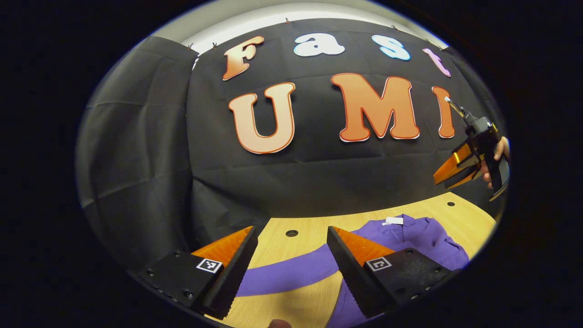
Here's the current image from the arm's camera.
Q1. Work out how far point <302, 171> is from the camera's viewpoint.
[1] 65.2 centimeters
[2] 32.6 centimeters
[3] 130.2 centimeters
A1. 1

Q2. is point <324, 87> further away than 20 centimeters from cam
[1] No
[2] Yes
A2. 2

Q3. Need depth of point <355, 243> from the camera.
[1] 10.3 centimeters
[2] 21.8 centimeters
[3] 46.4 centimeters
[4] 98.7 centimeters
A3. 1

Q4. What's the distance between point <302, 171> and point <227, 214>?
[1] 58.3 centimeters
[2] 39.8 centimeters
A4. 1

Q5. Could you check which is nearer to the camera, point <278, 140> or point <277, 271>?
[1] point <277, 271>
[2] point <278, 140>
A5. 1

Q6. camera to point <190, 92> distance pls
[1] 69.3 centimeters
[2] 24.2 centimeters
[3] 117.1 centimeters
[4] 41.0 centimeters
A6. 1

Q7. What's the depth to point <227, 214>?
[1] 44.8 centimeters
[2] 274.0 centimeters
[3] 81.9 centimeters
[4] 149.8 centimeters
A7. 3

